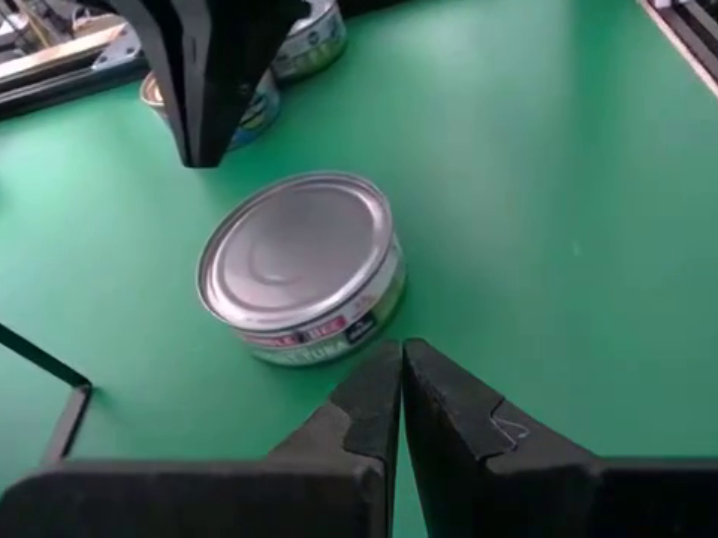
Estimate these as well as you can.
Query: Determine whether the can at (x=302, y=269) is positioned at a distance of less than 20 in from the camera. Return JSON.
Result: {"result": true}
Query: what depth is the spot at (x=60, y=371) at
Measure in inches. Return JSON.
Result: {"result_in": 8.3}
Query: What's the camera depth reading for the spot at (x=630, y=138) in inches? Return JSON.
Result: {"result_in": 9.0}
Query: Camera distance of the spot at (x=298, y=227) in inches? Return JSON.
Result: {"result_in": 8.0}
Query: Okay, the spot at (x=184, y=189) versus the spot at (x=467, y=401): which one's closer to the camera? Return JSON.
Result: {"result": "spot at (x=467, y=401)"}
